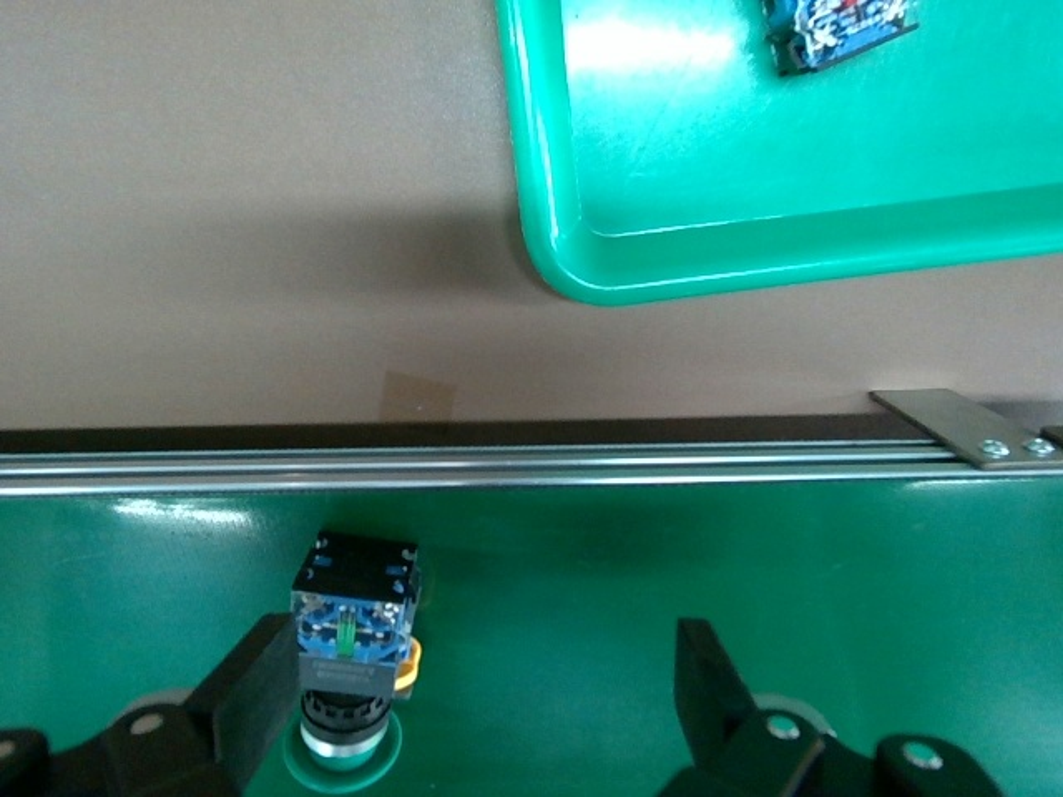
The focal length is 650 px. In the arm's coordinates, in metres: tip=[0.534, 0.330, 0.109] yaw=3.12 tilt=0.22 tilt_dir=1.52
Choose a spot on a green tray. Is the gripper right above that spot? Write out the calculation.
Green tray: pixel (685, 170)
Where the gripper would land: (501, 537)
Gap right in the picture ≈ 0.067 m
Gap up in the picture ≈ 0.111 m
Picture right, in the arm's axes = (cos(yaw), sin(yaw)) = (cos(3.12), sin(3.12)) = (-1.000, 0.022)
Picture up, in the arm's axes = (-sin(yaw), cos(yaw)) = (-0.022, -1.000)
Move = gap right × picture right + gap up × picture up = 0.067 × (-1.000, 0.022) + 0.111 × (-0.022, -1.000) = (-0.069, -0.110) m
Goal = tip + move = (0.534, 0.330) + (-0.069, -0.110) = (0.465, 0.220) m
Length of the move = √((-0.069)² + (-0.110)²) = 0.130 m
Lined up (within 0.02 m)? 0.130 ≥ 0.02, so no
